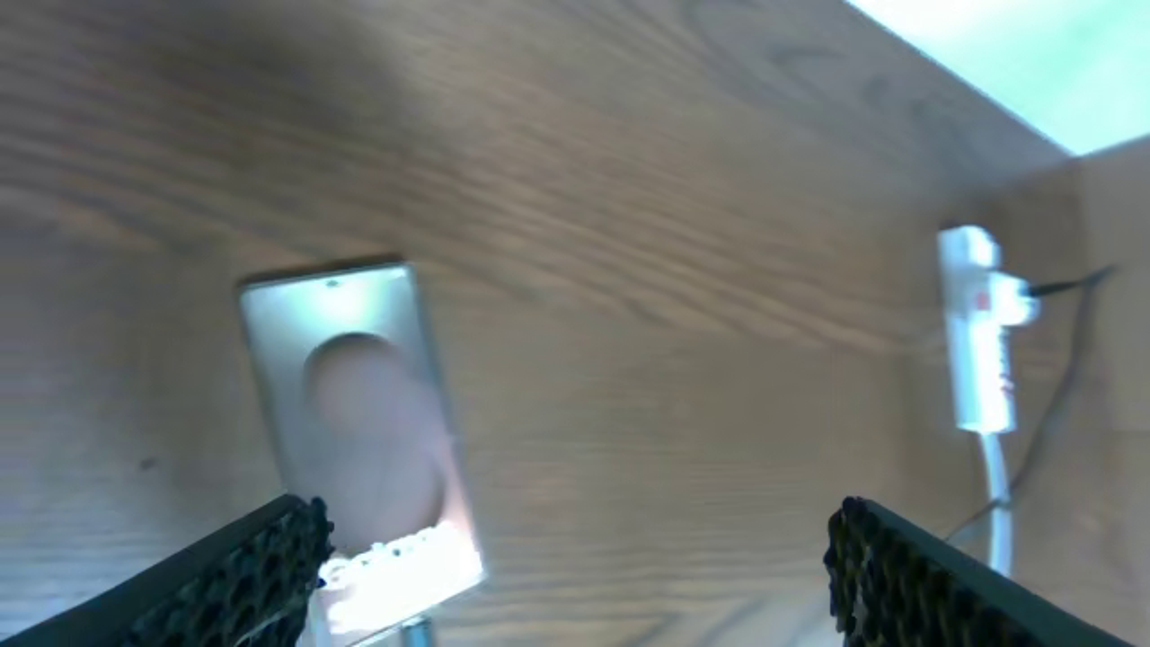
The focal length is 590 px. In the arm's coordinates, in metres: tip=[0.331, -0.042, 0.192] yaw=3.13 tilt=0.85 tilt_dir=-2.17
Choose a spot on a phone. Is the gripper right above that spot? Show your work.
Phone: at (360, 414)
Going straight down, the gripper lands at: (338, 478)
Offset right in the image ~ 0.007 m
Offset up in the image ~ 0.028 m
Image right, in the arm's axes = (cos(yaw), sin(yaw)) = (cos(3.13), sin(3.13)) = (-1.000, 0.012)
Image up, in the arm's axes = (-sin(yaw), cos(yaw)) = (-0.012, -1.000)
Move = offset right * image right + offset up * image up = 0.007 * (-1.000, 0.012) + 0.028 * (-0.012, -1.000) = (-0.007, -0.028) m
Target = tip + move = (0.331, -0.042) + (-0.007, -0.028) = (0.324, -0.070) m
Length of the move = sqrt((-0.007)**2 + (-0.028)**2) = 0.029 m
Lined up (within 0.02 m)? 0.029 >= 0.02, so no
